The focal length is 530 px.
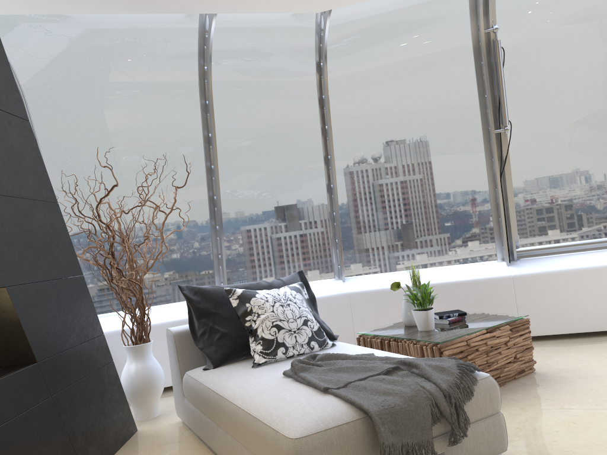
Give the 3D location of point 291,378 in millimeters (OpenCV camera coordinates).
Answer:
(-63, 821, 2861)

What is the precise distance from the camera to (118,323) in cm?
475

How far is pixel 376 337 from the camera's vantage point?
397 cm

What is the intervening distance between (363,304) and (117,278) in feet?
7.91

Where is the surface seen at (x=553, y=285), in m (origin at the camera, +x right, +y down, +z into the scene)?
(2.27, 0.52, 4.76)

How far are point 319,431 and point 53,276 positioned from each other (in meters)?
1.71

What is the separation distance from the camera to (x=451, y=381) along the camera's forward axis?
2461 mm

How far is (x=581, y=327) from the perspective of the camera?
185 inches

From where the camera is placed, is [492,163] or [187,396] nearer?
[187,396]

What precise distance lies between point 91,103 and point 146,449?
2.94m

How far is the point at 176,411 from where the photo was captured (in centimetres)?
383

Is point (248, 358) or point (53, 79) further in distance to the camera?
point (53, 79)

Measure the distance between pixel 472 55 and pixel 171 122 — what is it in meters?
2.86

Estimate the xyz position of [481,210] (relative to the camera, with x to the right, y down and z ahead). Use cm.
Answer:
(178, -18, 527)

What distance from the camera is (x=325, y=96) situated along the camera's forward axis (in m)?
5.04

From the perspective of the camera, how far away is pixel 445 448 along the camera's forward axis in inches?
94.2

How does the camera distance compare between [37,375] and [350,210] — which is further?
[350,210]

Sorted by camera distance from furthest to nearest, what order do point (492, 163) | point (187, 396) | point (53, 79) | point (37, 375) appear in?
point (492, 163)
point (53, 79)
point (187, 396)
point (37, 375)

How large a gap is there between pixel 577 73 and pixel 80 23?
430 cm

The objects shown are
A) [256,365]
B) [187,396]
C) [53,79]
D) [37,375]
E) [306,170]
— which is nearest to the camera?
[37,375]

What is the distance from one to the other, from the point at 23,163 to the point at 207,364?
66.6 inches

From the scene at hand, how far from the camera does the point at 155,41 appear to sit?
453 centimetres

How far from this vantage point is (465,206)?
5.29m
